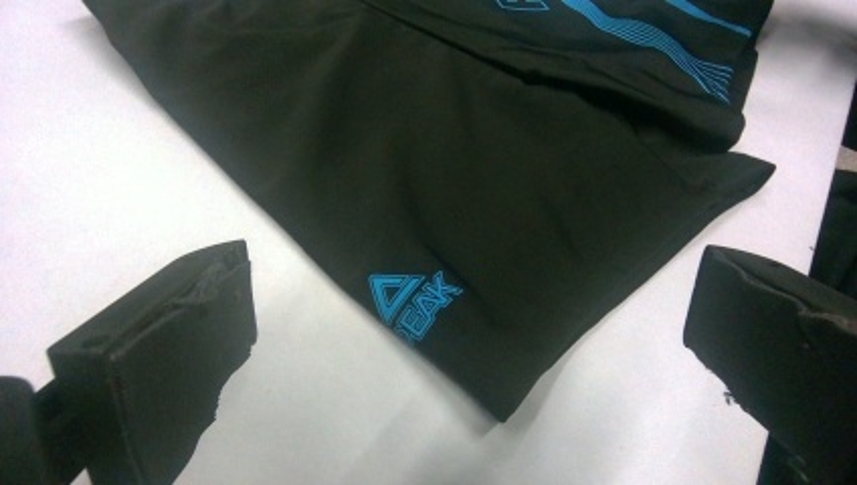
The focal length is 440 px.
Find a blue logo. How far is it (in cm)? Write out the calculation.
Location: (409, 304)
Endpoints: (387, 274), (436, 316)
Size in the image = √((436 − 387)² + (316 − 274)²) = 65 px
Real size ≈ 2.6 cm
Depth = focal length × real size / size in the image = 440 × 2.6 / 65 = 17.6 cm
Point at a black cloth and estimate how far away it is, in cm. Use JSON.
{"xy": [473, 144], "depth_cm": 22.2}
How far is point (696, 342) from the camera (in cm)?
8.4
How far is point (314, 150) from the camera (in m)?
0.209
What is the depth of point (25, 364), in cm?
14.3
